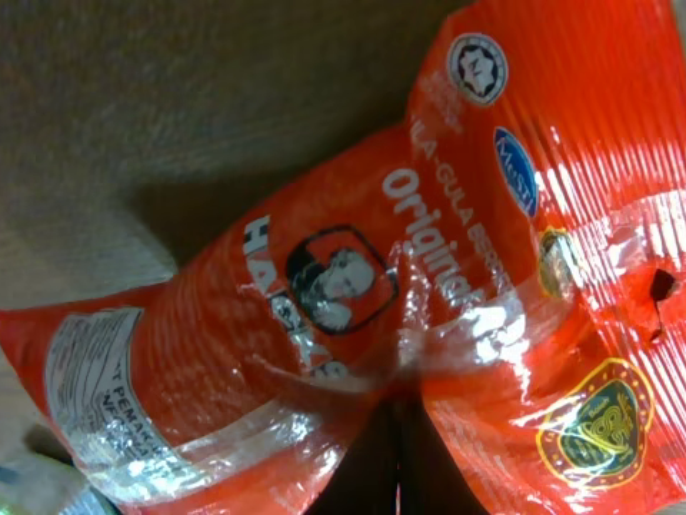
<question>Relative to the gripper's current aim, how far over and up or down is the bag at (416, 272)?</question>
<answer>About 3 millimetres to the right and 35 millimetres up.</answer>
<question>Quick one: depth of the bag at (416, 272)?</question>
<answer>It's about 81 millimetres away.</answer>
